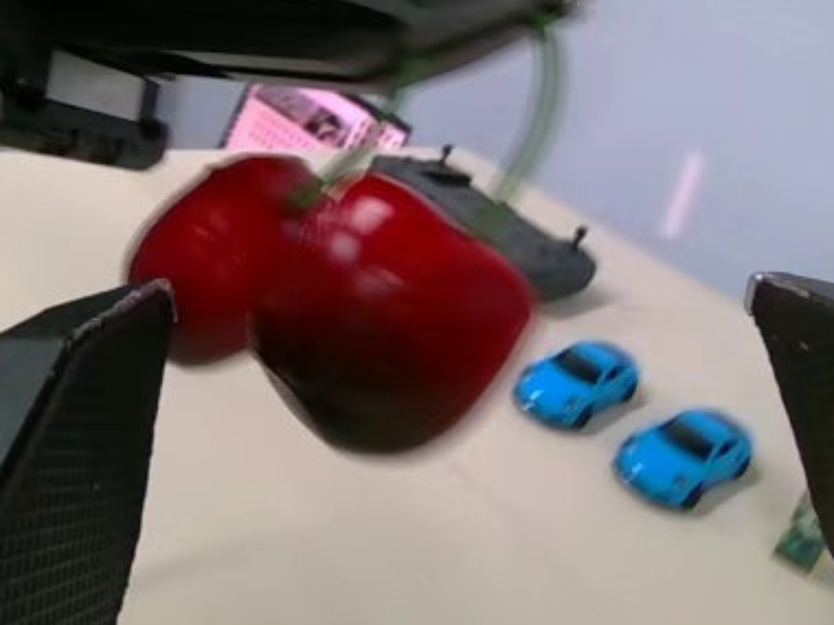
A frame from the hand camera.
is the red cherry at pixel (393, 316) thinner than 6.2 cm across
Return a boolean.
True

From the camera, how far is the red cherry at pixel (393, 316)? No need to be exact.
Looks like 0.09 m.

